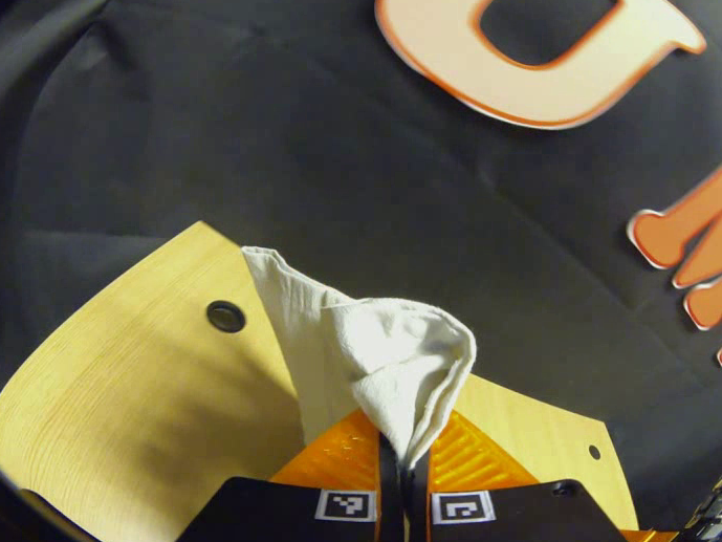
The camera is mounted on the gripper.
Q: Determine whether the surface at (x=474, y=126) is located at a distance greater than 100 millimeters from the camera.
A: yep
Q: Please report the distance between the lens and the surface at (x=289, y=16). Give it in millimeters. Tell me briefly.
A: In camera coordinates, the surface at (x=289, y=16) has a depth of 250 millimeters.
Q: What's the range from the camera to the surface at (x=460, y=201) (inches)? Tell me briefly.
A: The camera sees the surface at (x=460, y=201) at a depth of 13.3 inches.
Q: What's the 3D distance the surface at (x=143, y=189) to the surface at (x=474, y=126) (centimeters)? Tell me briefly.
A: The surface at (x=474, y=126) lies at a distance from the surface at (x=143, y=189) of about 45.2 centimeters.
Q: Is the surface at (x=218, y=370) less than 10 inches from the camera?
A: nope
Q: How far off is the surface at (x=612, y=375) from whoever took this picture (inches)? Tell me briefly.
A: The surface at (x=612, y=375) has a depth from the camera of 18.2 inches.
